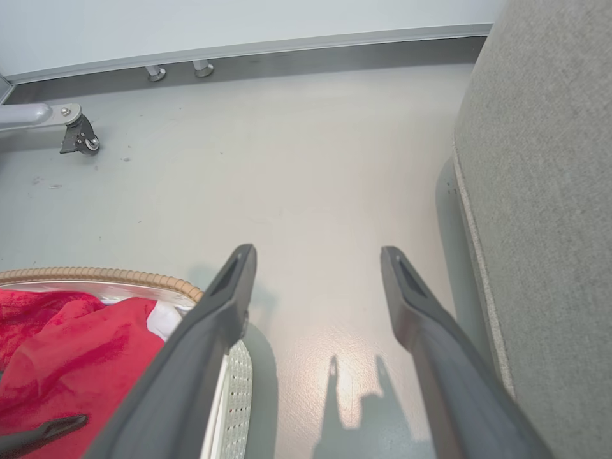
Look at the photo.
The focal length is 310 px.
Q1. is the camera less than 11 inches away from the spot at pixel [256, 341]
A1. no

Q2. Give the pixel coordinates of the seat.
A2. [600, 190]

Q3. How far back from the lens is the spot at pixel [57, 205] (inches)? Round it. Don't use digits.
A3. twenty inches

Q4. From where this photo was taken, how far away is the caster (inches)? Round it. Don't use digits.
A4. twenty inches

